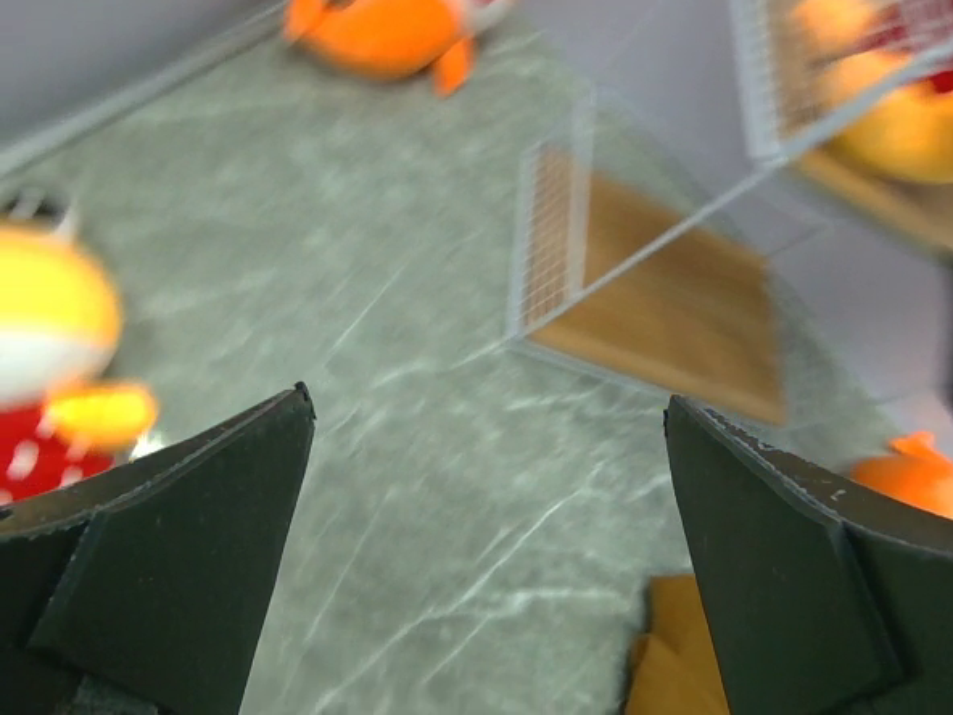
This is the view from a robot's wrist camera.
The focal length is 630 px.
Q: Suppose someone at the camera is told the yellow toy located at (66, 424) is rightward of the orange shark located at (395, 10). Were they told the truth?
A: no
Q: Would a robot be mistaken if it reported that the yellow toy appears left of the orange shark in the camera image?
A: no
